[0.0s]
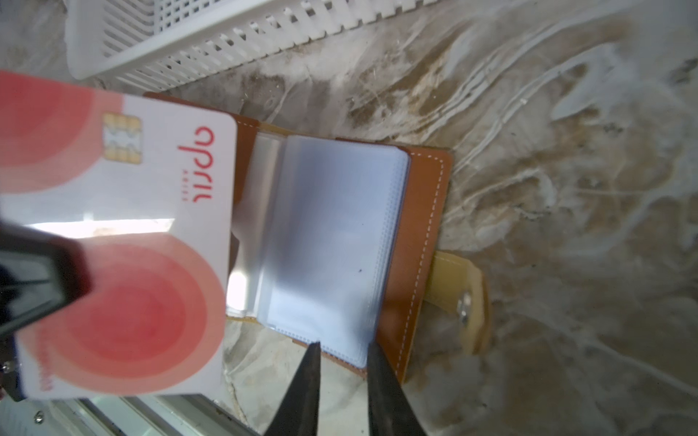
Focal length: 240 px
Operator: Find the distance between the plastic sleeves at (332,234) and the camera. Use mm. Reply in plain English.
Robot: Measured from the camera, the plastic sleeves at (332,234) are 118 mm away.
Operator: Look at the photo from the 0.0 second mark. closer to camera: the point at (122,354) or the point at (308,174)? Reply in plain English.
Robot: When the point at (122,354) and the point at (308,174) are compared by distance to the camera, the closer is the point at (122,354).
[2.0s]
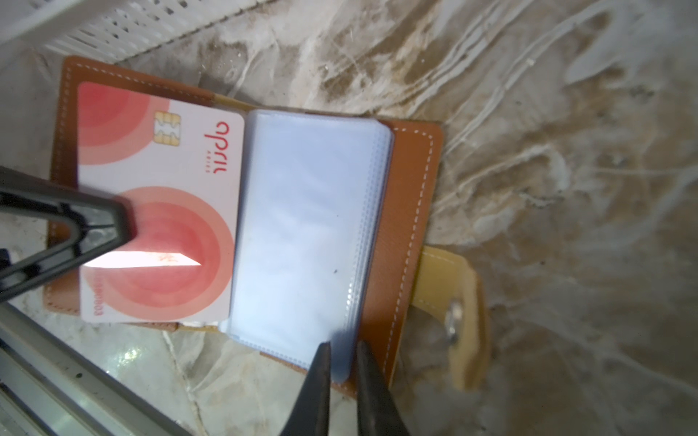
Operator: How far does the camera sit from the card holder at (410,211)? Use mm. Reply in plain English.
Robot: In this image, the depth of the card holder at (410,211) is roughly 89 mm.
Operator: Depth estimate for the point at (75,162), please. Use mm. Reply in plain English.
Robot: Along the camera's viewing axis, the point at (75,162) is 101 mm out.
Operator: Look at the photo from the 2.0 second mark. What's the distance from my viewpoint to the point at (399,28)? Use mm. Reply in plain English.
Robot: Relative to the camera, the point at (399,28) sits at a depth of 97 mm.
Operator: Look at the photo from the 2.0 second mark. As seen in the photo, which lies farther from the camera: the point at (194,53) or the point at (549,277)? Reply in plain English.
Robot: Given the point at (194,53) and the point at (549,277), the farther one from the lens is the point at (194,53).
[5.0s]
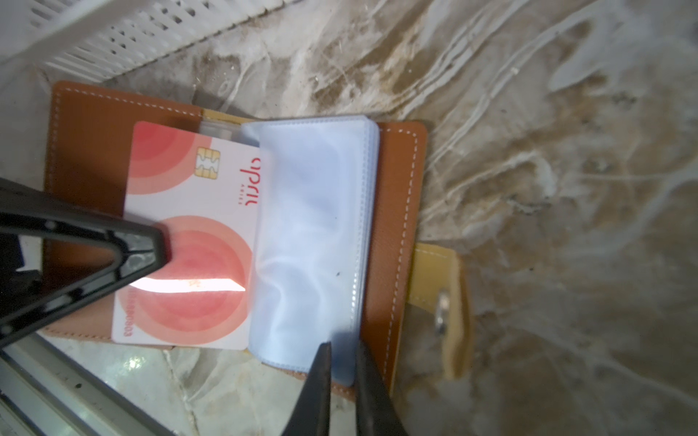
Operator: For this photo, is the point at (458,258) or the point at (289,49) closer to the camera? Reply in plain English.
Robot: Of the two, the point at (458,258) and the point at (289,49), the one nearest the camera is the point at (458,258).
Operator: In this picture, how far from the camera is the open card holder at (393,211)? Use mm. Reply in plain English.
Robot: Along the camera's viewing axis, the open card holder at (393,211) is 91 mm out.
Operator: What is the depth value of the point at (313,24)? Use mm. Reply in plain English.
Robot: In this image, the depth of the point at (313,24) is roughly 110 mm.
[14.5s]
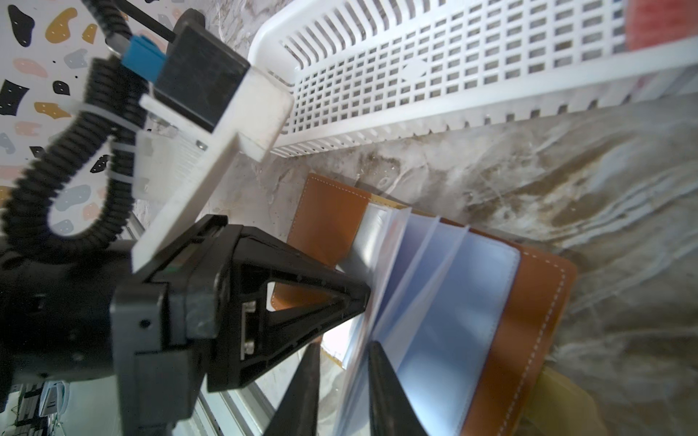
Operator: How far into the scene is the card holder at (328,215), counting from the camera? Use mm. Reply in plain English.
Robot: Seen from the camera, the card holder at (328,215) lies at a depth of 171 mm.
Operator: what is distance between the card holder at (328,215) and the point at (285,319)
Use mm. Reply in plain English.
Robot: A string stretched from the card holder at (328,215) to the point at (285,319) would measure 68 mm.
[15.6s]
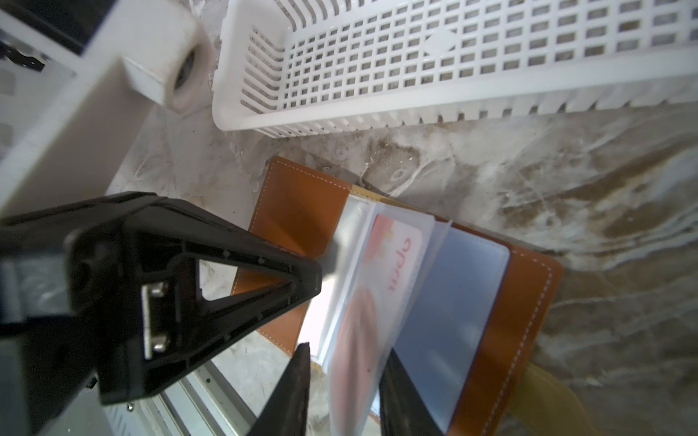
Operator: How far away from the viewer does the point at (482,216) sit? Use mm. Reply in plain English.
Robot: The point at (482,216) appears at a camera distance of 117 mm.
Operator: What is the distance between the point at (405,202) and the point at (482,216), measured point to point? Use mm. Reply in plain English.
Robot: The actual distance between the point at (405,202) and the point at (482,216) is close to 38 mm.
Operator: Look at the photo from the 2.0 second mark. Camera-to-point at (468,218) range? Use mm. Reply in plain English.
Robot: The camera is separated from the point at (468,218) by 89 mm.
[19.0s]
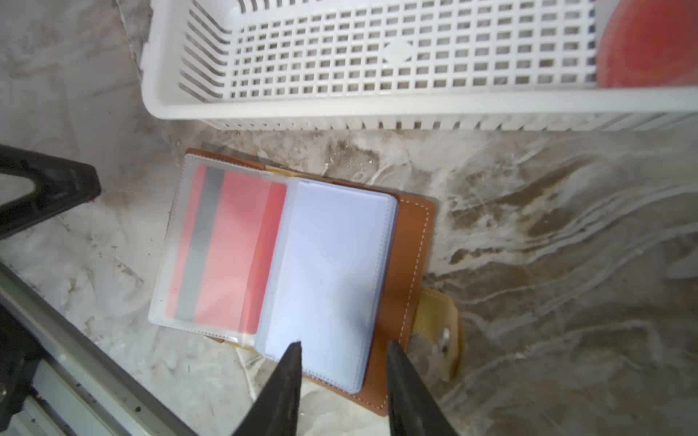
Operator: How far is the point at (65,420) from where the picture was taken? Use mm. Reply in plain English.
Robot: The estimated depth of the point at (65,420) from the camera is 185 mm.
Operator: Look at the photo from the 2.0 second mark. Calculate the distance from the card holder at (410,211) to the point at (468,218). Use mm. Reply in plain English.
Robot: Taking depth into account, the card holder at (410,211) and the point at (468,218) are 21 mm apart.
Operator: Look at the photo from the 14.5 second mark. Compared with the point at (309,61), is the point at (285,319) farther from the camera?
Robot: no
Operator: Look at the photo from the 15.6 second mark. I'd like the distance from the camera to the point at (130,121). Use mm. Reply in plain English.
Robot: In camera coordinates, the point at (130,121) has a depth of 97 mm.
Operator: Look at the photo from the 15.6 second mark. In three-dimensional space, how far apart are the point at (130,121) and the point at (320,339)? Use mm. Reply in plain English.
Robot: A straight line from the point at (130,121) to the point at (320,339) would be 133 mm long.
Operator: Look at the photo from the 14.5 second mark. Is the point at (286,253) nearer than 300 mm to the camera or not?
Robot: yes
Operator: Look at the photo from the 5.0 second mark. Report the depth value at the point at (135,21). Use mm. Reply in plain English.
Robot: The point at (135,21) lies at roughly 107 mm from the camera.
